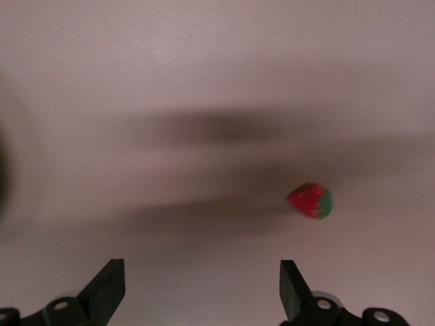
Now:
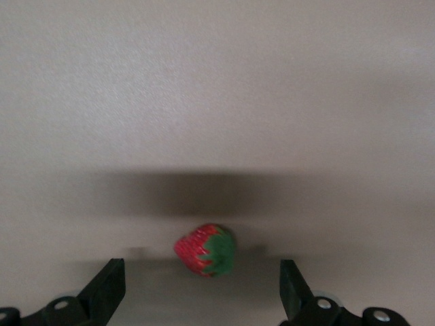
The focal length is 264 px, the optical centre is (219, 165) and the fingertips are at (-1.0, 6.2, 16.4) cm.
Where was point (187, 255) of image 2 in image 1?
[303, 207]
